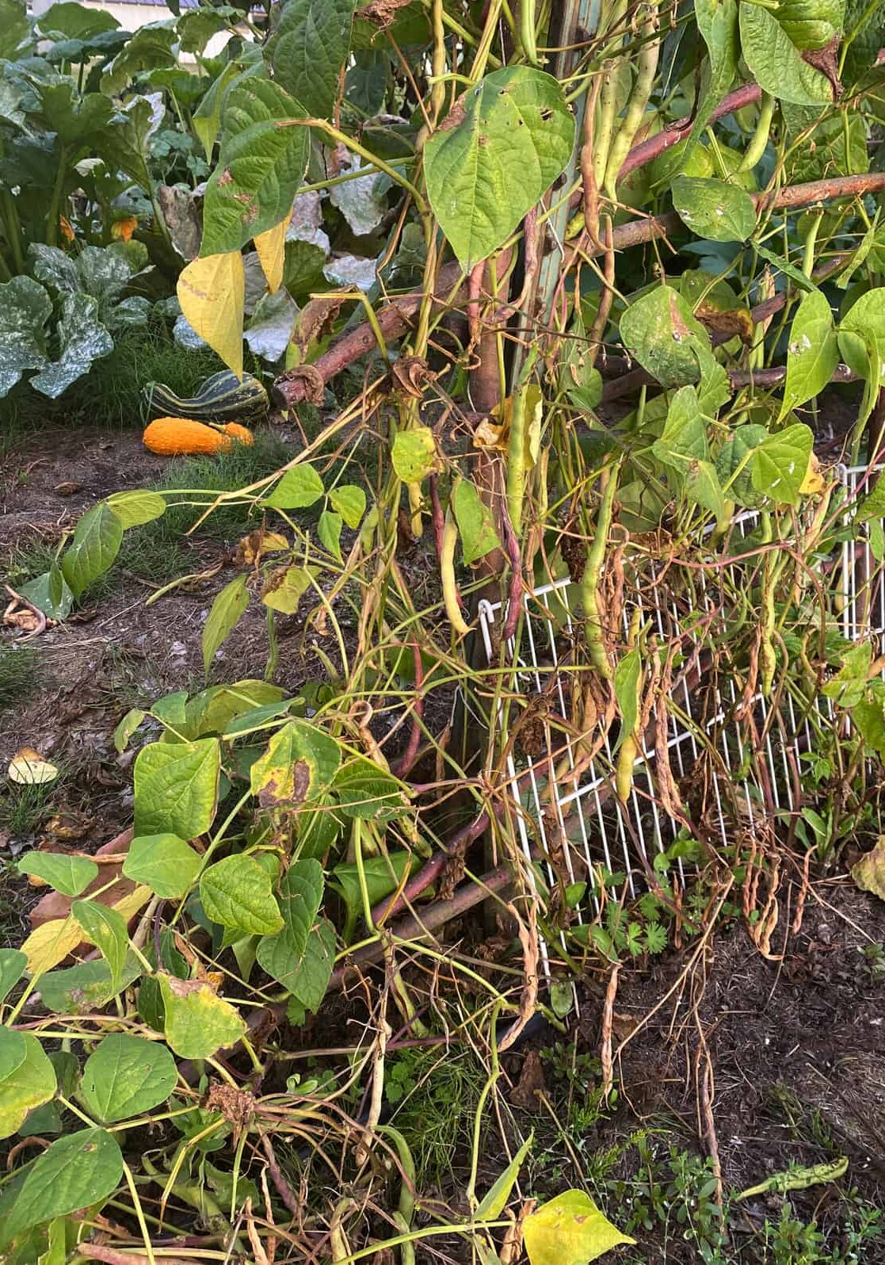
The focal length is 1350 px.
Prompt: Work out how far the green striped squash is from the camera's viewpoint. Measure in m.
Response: 2.31 meters

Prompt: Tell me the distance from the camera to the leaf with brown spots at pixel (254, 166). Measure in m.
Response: 0.92 meters

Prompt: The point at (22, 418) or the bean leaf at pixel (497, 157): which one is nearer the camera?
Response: The bean leaf at pixel (497, 157)

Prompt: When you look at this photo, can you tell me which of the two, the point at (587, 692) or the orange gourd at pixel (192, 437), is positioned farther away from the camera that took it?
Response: The orange gourd at pixel (192, 437)

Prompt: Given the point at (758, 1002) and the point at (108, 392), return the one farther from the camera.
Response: The point at (108, 392)

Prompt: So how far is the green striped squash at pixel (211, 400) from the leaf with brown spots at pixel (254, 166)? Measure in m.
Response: 1.41 meters

